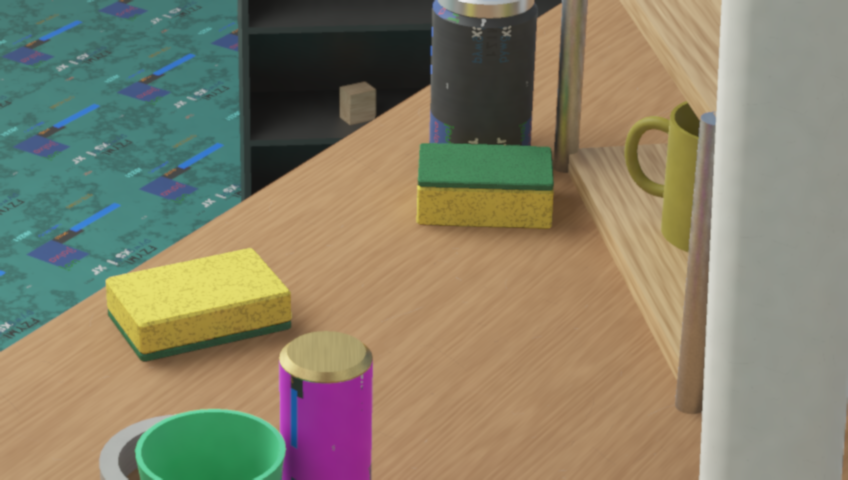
In this image, the depth of the sponge near (198, 304) is roughly 1.52 m.
The spot at (418, 193) has a depth from the camera of 1.68 m.
The z-distance from the camera to the spot at (567, 33) is 1.72 m.
From the lens, the spot at (568, 14) is about 1.71 m away.
The spot at (146, 329) has a depth from the camera of 1.49 m.
As the crow flies, the spot at (568, 14) to the spot at (538, 43) is 0.29 m.
The spot at (715, 188) lies at roughly 1.01 m from the camera.
When the spot at (712, 23) and the spot at (538, 43) are compared by camera distance, the farther is the spot at (538, 43).
